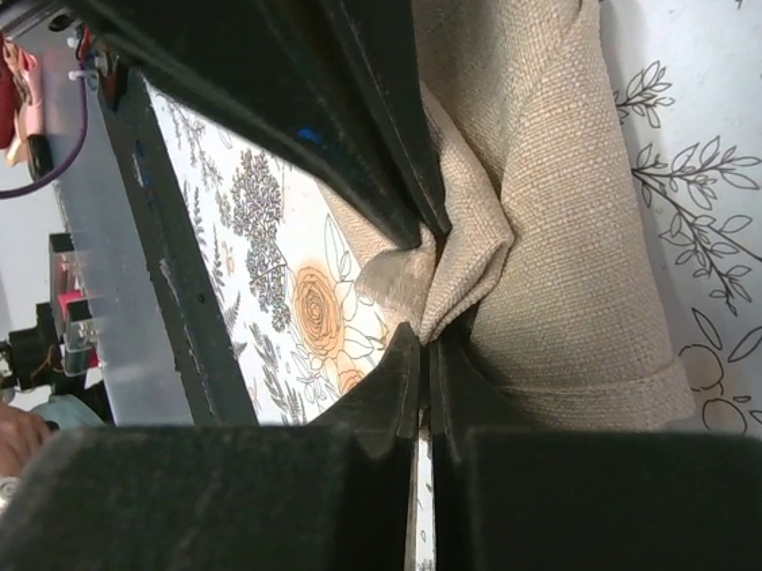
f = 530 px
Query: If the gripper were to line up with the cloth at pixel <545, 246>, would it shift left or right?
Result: Right.
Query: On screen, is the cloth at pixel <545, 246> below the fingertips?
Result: No.
